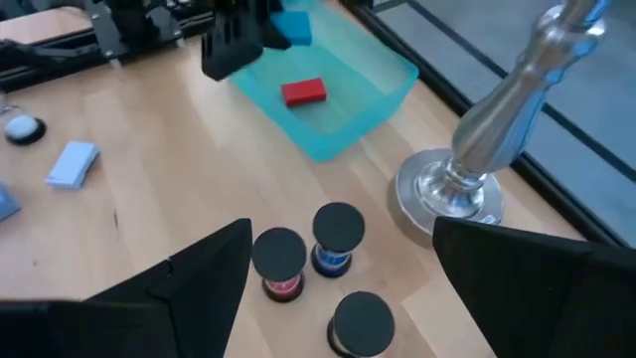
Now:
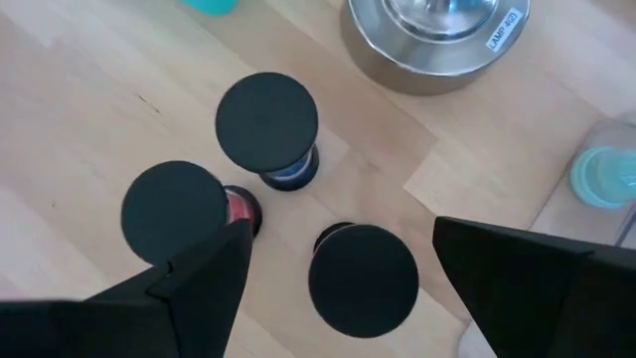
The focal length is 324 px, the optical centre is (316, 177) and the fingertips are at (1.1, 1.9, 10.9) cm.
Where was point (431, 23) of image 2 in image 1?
[441, 208]
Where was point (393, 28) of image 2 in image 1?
[417, 202]
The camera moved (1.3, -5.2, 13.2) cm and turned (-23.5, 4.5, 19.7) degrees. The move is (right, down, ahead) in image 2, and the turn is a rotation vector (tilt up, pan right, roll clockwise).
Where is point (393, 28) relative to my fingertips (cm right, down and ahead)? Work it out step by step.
Match in image 1: (417, 202)
Lens distortion: small, but the point shifts too little to triangulate reliably
Estimated depth: about 21.8 cm
Right of the camera = (x - centre x) * depth / focal length = (393 - 316) * 21.8 / 324 = 5.2 cm
Down from the camera = (y - centre y) * depth / focal length = (28 - 177) * 21.8 / 324 = -10.0 cm
Offset = (right, down, depth) - fingertips = (5.2, -10.0, 21.8) - (1.1, 1.9, 10.9) = (4.1, -11.9, 10.9) cm
Between the fingers? no
